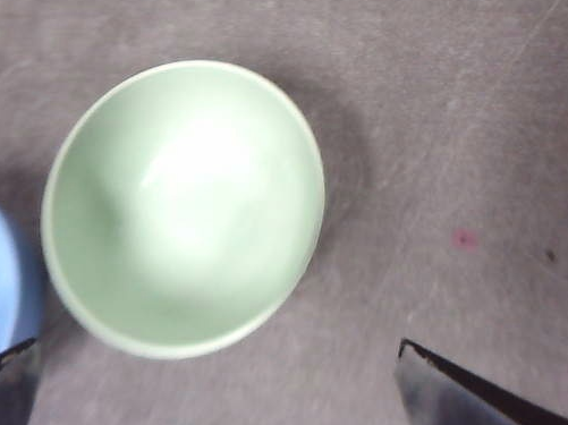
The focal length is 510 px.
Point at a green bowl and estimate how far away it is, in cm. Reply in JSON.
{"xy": [185, 203], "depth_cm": 29.0}
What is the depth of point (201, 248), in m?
0.284
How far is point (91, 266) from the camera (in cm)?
26.5
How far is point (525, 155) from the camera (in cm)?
24.7
